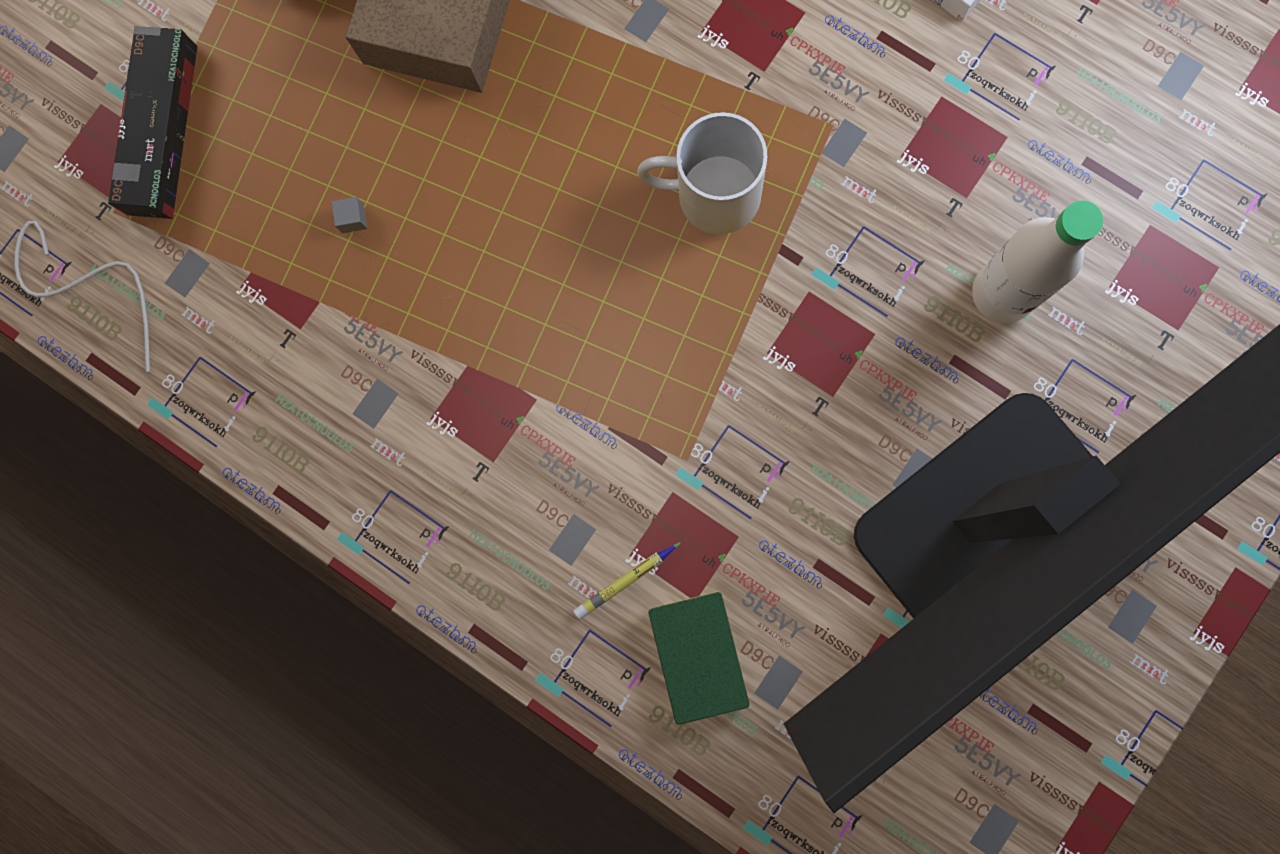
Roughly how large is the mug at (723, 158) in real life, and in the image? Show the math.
True size ≈ 9.8 cm
Edge pixels: (682, 208), (752, 124)
Size in the image = √((752 - 682)² + (208 - 124)²) = 109 px
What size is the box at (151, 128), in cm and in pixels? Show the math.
True size ≈ 18.4 cm
Edge pixels: (139, 215), (166, 28)
Size in the image = √((166 - 139)² + (215 - 28)²) = 189 px
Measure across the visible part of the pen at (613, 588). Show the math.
True size ≈ 11.6 cm
Edge pixels: (575, 615), (679, 543)
Size in the image = √((679 - 575)² + (615 - 543)²) = 126 px
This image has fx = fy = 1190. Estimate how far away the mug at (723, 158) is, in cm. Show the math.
Depth = focal length · true size / size in the image = 1190 · 9.8 / 109 = 107.0 cm
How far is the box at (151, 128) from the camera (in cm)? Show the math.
Depth = focal length · true size / size in the image = 1190 · 18.4 / 189 = 115.9 cm
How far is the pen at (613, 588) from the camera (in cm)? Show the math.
Depth = focal length · true size / size in the image = 1190 · 11.6 / 126 = 109.6 cm
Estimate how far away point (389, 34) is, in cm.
111.3
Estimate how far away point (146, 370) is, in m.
1.145
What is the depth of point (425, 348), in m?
1.138
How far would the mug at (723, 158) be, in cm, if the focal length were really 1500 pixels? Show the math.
Depth = focal length · true size / size in the image = 1500 · 9.8 / 109 = 134.9 cm
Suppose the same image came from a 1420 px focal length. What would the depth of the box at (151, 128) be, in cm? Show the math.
Depth = focal length · true size / size in the image = 1420 · 18.4 / 189 = 138.2 cm
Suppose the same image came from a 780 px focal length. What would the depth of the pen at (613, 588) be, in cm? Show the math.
Depth = focal length · true size / size in the image = 780 · 11.6 / 126 = 71.8 cm
